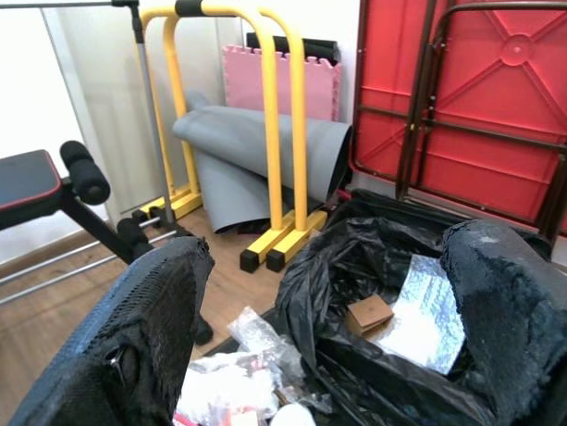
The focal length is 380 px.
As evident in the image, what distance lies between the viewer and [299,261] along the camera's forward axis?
86.9cm

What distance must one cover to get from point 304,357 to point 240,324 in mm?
314

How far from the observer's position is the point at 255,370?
819 mm

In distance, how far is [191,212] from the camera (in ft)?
5.136

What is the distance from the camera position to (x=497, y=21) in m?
0.896

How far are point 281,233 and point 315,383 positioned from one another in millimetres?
598

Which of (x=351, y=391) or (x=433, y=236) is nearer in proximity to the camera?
(x=351, y=391)

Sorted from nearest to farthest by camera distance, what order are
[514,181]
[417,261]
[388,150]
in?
[417,261] → [514,181] → [388,150]

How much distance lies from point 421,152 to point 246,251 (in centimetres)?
63.2

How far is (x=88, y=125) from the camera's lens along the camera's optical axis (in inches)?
49.64

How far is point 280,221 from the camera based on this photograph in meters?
1.311

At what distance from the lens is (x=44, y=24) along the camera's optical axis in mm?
1095

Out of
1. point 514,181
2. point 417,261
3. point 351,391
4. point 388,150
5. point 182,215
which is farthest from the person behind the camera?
point 182,215

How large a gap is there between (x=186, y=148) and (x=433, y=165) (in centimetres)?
89.1

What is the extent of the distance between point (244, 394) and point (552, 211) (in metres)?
0.846

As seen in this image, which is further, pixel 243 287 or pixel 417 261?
pixel 243 287

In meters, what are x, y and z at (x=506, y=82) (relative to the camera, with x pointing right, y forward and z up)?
(0.559, 0.934, 0.326)

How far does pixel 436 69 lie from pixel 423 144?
219 millimetres

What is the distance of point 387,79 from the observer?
45.16 inches

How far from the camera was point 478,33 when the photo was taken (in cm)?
93.1

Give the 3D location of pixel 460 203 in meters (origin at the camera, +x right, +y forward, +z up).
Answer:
(0.535, 1.138, 0.030)

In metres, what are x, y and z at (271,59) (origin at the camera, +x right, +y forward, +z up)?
(-0.033, 1.032, 0.422)
